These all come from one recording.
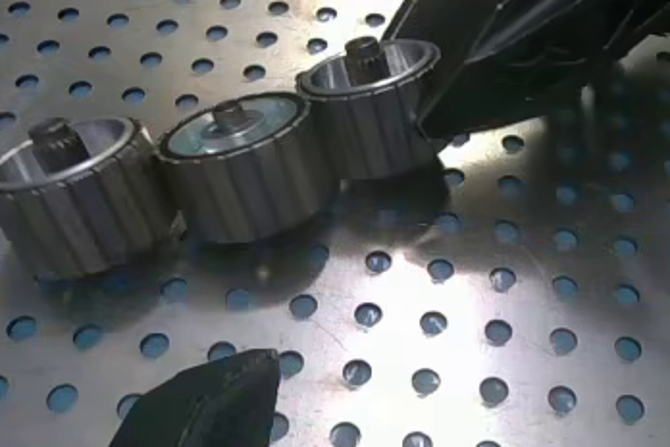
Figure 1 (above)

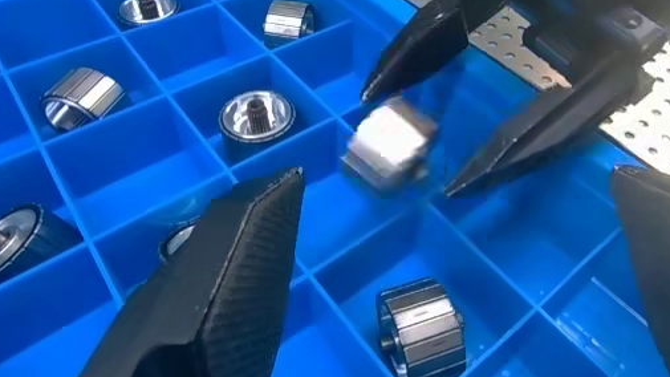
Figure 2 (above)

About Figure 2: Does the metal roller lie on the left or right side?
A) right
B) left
B
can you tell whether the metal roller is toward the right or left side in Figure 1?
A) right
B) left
B
